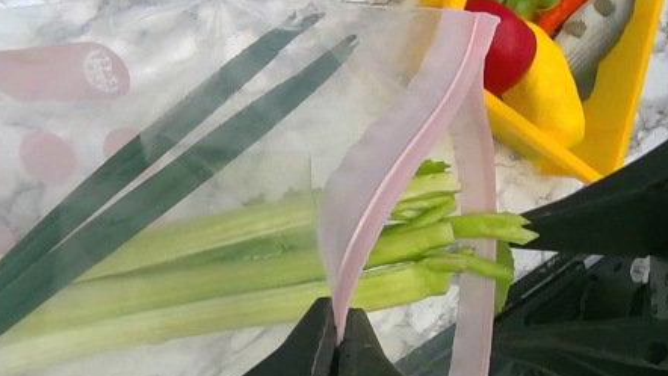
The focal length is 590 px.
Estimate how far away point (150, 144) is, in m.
0.355
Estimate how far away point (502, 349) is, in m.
0.252
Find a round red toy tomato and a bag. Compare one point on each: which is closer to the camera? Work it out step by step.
Round red toy tomato: pixel (510, 44), depth ≈ 42.7 cm
Bag: pixel (56, 74), depth ≈ 32.6 cm
Depths: 32.6 < 42.7
Closer to the camera: bag
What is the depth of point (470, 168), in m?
0.226
